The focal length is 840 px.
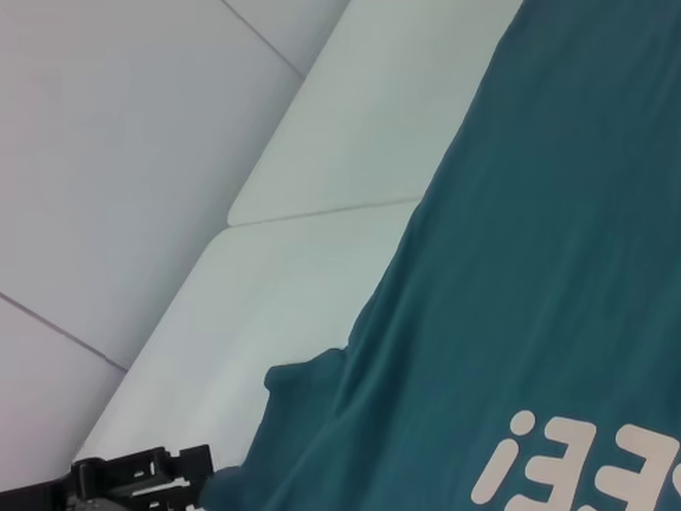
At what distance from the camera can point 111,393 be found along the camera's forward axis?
33.32 inches

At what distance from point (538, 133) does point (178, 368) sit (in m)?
0.383

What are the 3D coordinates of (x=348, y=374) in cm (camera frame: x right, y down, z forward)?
(0.5, 7.4, 51.9)

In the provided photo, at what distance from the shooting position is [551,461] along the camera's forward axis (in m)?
0.382

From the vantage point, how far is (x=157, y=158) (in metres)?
0.864

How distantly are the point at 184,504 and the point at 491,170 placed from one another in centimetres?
29.8

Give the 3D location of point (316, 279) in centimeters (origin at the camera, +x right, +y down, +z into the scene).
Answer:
(-1.9, 1.9, 65.5)

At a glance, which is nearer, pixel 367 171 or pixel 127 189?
pixel 367 171

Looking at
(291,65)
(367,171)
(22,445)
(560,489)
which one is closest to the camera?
(560,489)

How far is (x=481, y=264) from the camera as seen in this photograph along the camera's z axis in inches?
19.92

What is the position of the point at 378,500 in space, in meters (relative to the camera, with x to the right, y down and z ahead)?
(0.020, 0.131, 0.448)

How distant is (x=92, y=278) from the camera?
32.79 inches

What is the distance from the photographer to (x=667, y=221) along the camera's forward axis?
0.415 m

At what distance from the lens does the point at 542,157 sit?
1.718 ft

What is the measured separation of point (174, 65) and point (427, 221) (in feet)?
1.346

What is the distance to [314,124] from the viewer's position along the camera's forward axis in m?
0.851

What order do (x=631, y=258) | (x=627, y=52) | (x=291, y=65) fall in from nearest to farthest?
(x=631, y=258), (x=627, y=52), (x=291, y=65)

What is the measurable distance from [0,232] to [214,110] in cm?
24.7

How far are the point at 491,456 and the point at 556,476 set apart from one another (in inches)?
1.67

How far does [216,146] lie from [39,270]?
0.717ft

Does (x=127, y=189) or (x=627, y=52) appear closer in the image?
(x=627, y=52)

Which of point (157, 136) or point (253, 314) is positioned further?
point (157, 136)

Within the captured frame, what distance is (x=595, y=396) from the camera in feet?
1.261
